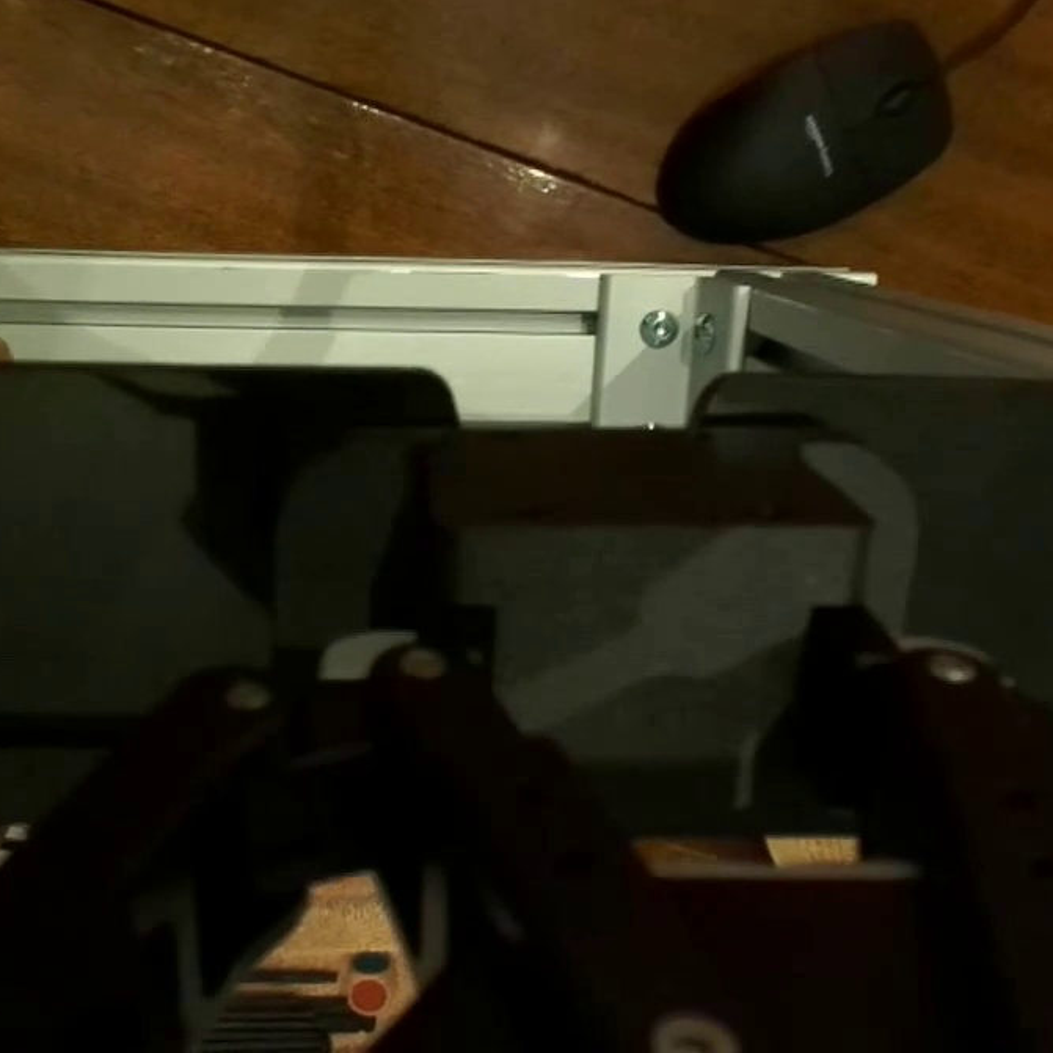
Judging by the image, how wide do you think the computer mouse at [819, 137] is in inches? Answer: 2.4
